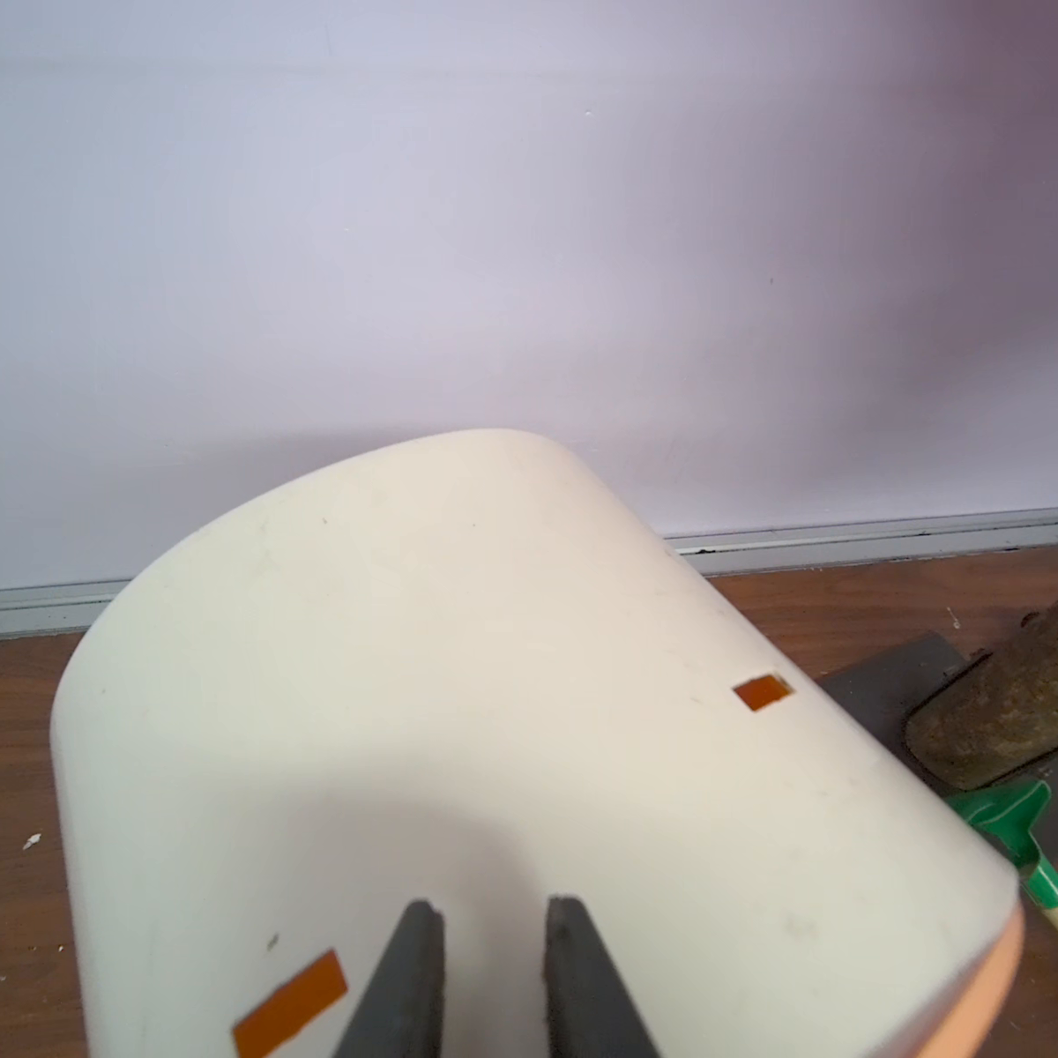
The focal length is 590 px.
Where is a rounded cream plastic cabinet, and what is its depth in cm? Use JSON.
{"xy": [464, 732], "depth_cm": 12.4}
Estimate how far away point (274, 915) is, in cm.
10.3
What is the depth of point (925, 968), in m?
0.094
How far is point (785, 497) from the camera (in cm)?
47.7
